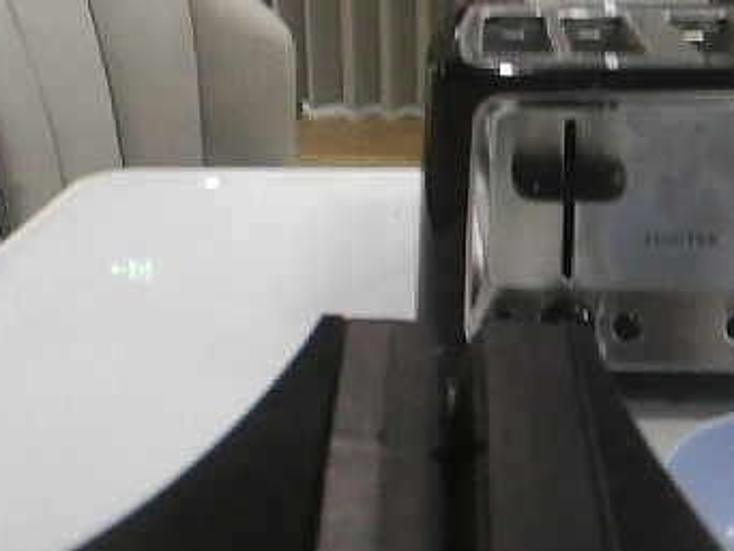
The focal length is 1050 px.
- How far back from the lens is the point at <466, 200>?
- 50.8 cm or so.
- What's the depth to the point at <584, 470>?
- Approximately 8.9 cm.
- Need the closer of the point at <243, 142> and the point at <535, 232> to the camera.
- The point at <535, 232> is closer to the camera.
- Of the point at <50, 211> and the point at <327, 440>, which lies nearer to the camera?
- That would be the point at <327, 440>.
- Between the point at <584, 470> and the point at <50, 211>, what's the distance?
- Roughly 82.1 cm in a straight line.
